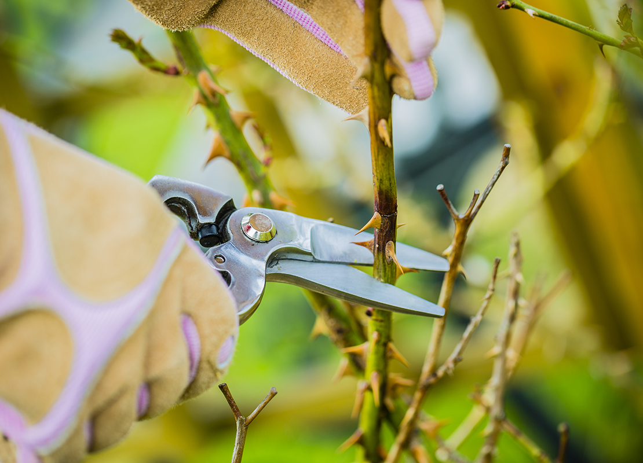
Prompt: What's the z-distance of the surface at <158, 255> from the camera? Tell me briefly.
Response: It's about 131 mm away.

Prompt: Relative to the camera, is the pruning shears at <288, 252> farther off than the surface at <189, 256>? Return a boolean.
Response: True

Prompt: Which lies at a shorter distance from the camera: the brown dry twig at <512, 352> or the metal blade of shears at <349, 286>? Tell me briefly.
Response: Pretty sure it's the metal blade of shears.

